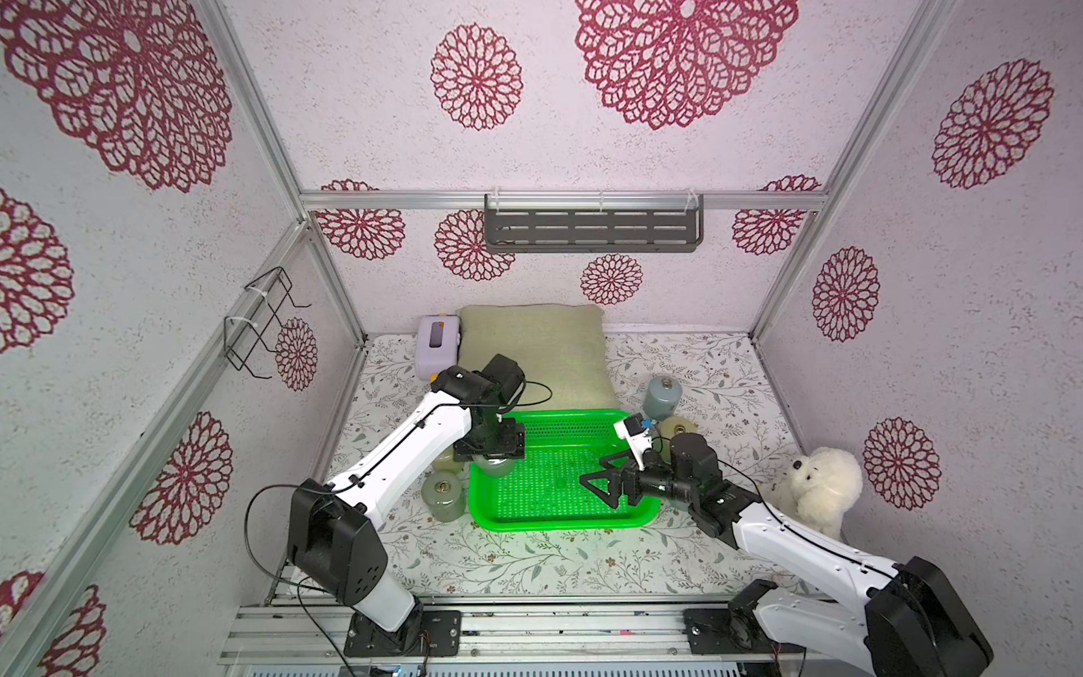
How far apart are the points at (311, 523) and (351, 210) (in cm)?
79.0
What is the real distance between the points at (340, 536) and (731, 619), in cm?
61.0
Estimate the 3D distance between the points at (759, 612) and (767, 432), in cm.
50.5
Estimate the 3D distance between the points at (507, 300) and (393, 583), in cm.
80.3
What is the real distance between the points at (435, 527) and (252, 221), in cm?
71.2
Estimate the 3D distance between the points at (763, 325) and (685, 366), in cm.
28.7
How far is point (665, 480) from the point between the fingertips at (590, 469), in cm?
14.6
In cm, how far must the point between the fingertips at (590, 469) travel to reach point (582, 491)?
16.5
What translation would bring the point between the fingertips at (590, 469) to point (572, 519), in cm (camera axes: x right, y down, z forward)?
-2.5, 13.0, 10.3
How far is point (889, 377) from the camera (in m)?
0.822
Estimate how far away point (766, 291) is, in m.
1.179
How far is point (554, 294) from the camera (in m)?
1.188
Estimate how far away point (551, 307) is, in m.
1.187
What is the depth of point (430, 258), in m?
1.091
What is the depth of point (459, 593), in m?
0.804
